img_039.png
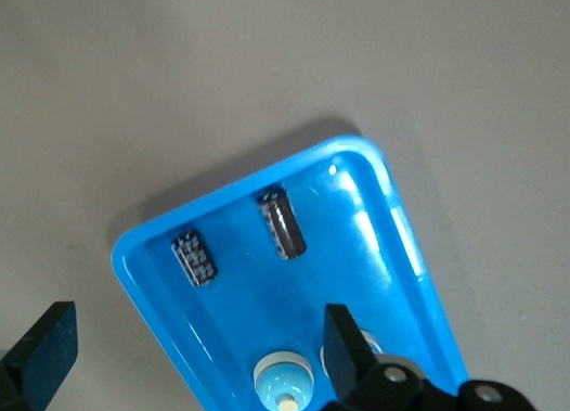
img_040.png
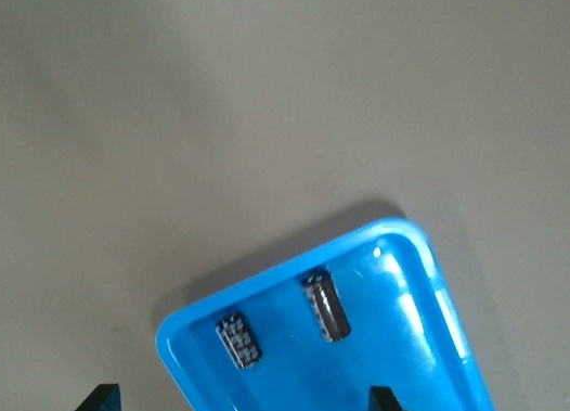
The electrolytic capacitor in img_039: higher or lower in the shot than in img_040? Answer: higher
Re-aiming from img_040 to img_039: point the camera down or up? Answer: down
